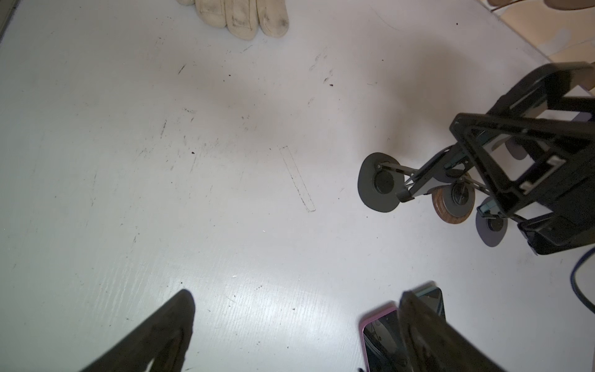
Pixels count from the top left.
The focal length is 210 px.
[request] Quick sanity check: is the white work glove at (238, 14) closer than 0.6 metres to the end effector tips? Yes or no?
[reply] Yes.
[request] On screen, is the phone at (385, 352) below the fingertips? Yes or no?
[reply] Yes.
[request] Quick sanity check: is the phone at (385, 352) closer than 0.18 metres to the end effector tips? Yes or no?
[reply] No.
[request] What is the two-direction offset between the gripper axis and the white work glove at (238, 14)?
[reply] 0.066 metres to the left / 0.144 metres up.
